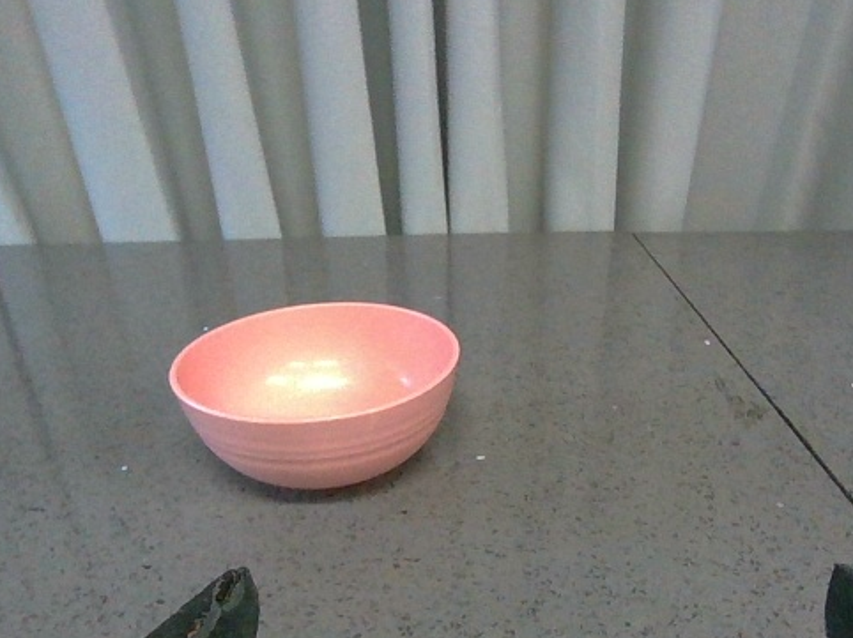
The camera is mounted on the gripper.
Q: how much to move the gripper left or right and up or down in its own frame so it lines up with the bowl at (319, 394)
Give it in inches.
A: 3.6 inches to the left and 4.7 inches down
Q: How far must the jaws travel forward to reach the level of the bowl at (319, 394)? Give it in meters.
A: 0.285 meters
